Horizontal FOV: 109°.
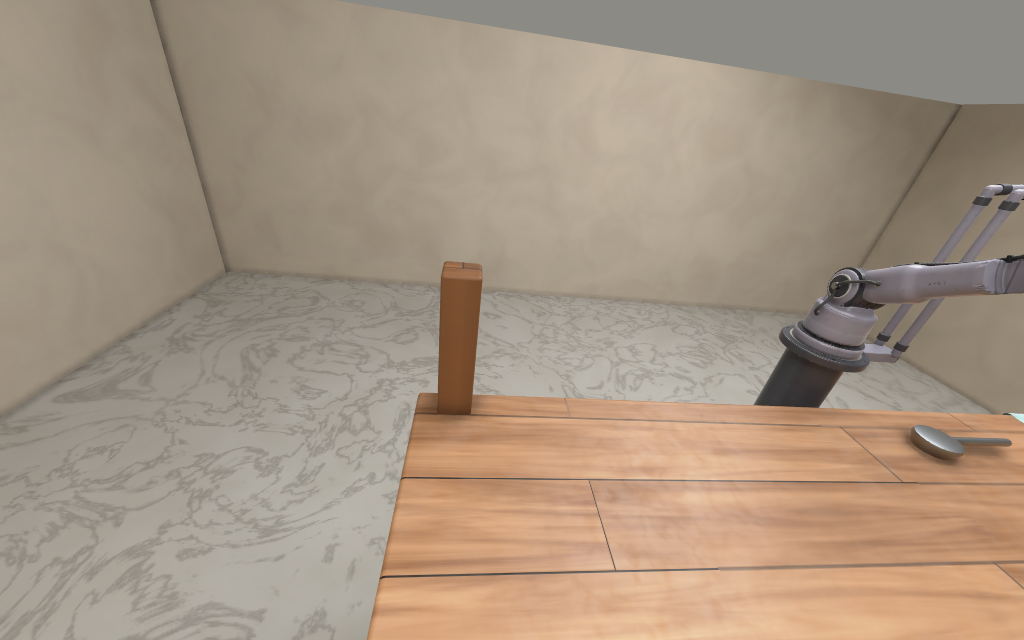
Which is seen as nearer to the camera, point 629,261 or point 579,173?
point 579,173

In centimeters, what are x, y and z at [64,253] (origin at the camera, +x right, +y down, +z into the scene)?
(-198.6, -29.5, 163.1)

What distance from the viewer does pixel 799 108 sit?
98.26 inches

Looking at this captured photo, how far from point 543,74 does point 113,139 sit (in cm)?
230.6

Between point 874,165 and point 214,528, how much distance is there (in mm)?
4363

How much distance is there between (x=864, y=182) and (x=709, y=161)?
50.33 inches

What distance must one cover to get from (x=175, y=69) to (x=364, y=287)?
63.22 inches

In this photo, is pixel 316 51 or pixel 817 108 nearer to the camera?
pixel 316 51

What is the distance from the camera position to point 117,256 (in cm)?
187.8

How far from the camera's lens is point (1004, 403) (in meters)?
2.26

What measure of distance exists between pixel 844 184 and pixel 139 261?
467.1 cm

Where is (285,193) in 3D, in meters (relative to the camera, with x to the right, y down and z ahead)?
(-1.546, -0.863, 2.508)

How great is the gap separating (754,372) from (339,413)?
247.5 cm

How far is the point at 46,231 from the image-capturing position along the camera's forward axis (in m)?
1.56

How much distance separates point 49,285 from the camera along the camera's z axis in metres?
1.58

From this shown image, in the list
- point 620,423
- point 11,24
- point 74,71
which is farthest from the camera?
point 74,71

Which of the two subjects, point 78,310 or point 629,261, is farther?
point 629,261

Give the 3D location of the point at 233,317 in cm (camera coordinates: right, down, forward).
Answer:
(-169.1, -1.5, 223.2)

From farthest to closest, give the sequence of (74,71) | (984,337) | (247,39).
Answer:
1. (984,337)
2. (247,39)
3. (74,71)

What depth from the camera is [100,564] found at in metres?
1.06

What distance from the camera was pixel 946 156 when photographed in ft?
8.59

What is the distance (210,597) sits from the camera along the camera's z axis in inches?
40.52

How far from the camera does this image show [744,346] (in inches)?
105.86
